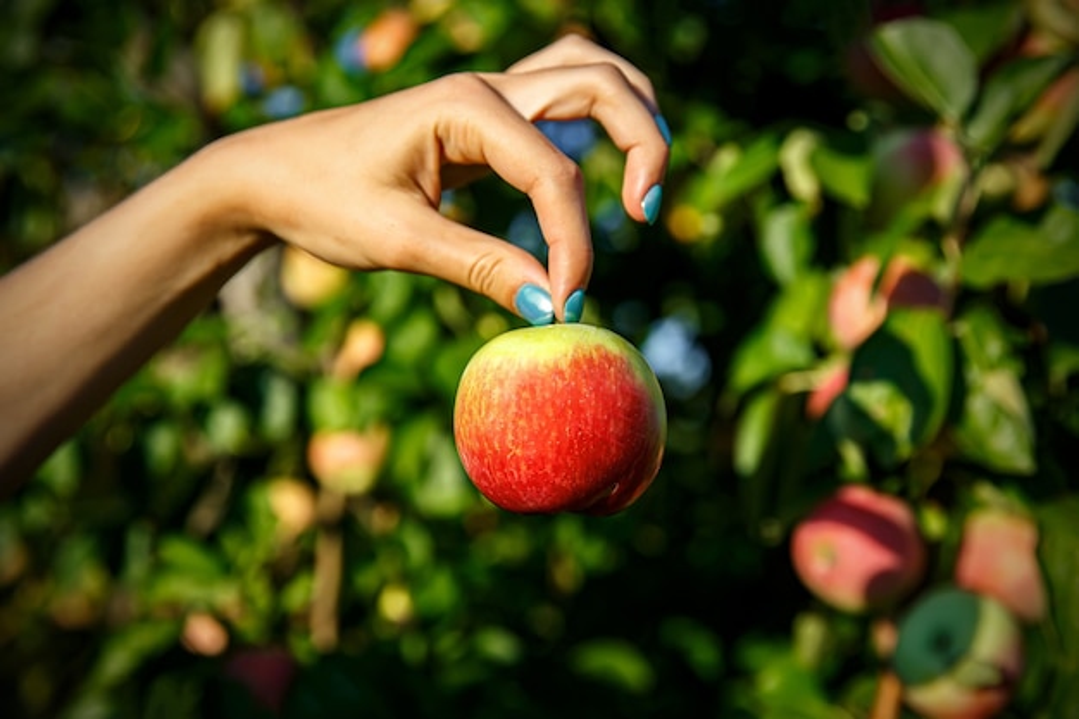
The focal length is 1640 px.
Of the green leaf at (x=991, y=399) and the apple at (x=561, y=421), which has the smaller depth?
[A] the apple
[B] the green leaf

A

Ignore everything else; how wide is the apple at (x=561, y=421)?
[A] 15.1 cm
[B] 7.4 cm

B

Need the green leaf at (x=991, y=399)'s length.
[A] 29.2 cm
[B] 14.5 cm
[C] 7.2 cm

C

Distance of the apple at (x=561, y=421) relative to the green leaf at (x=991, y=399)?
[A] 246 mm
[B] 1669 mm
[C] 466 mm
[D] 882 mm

A

